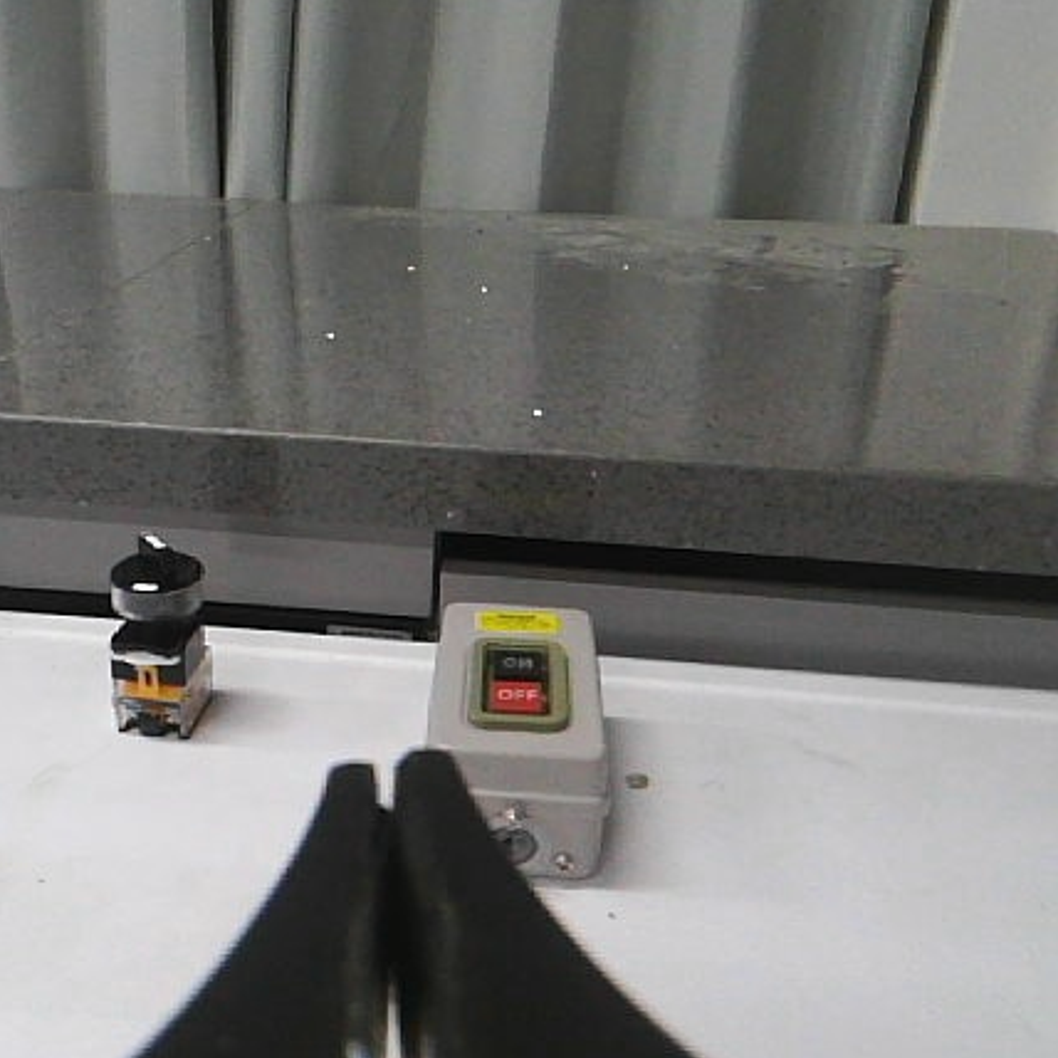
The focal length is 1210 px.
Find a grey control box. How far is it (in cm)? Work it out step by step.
Location: (517, 765)
Opposite edges: (428, 740), (609, 740)
Apparent size = 609 - 428 = 181 px
Actual size ~ 5.6 cm
Depth = focal length * actual size / apparent size = 1210 * 5.6 / 181 = 37.4 cm
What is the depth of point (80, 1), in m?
1.07
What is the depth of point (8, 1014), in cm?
34.2
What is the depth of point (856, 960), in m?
0.37
